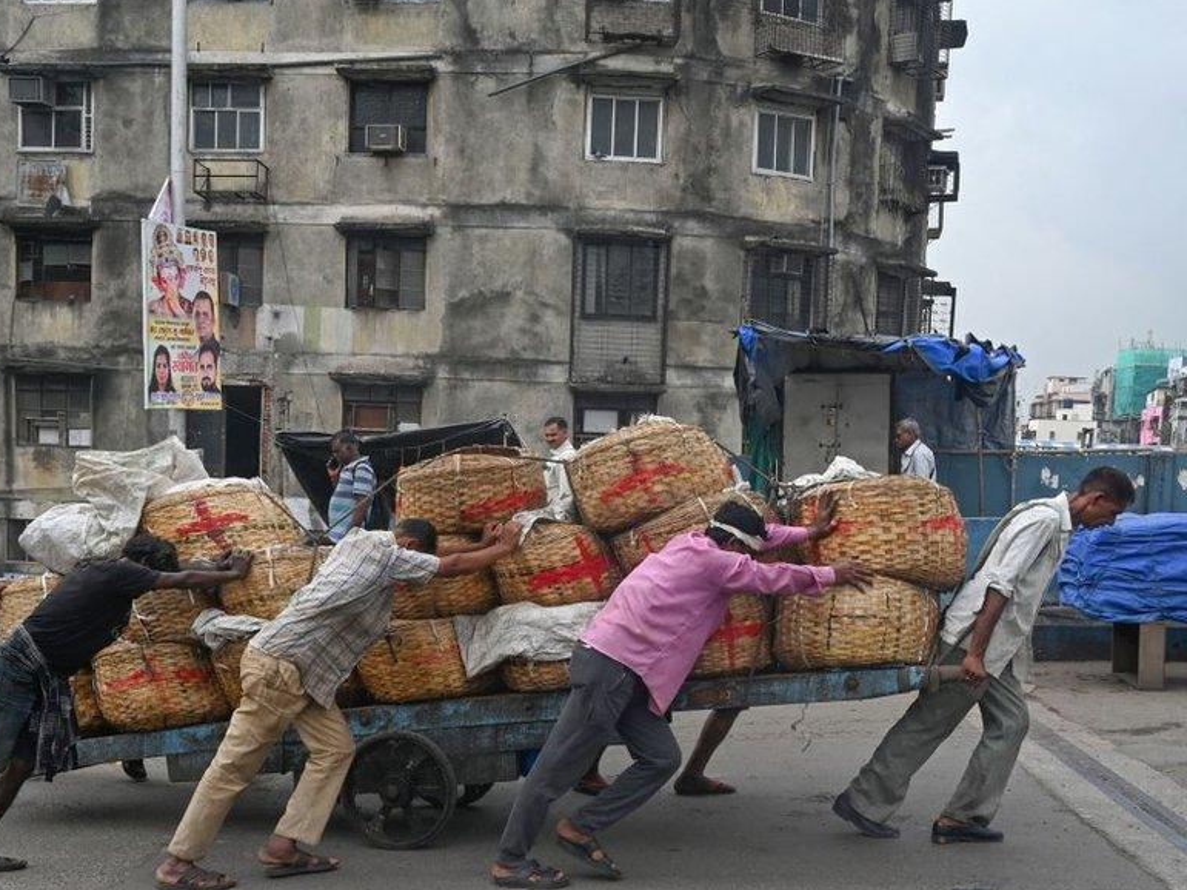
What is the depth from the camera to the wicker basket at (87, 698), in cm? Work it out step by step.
Opposite edges: (79, 672), (93, 734)
Actual span parallel to the image plane ≈ 29.7 cm
Span in pixels = √((93 - 79)² + (734 - 672)²) = 64 px
Focal length ≈ 1250 px
Distance from the camera = focal length · actual span / span in pixels = 1250 · 29.7 / 64 = 580.1 cm
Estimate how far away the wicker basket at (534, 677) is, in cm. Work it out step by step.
Opposite edges: (501, 676), (569, 675)
Actual span parallel to the image plane ≈ 30.2 cm
Span in pixels = √((569 - 501)² + (676 - 675)²) = 68 px
Distance from the camera = focal length · actual span / span in pixels = 1250 · 30.2 / 68 = 555.1 cm
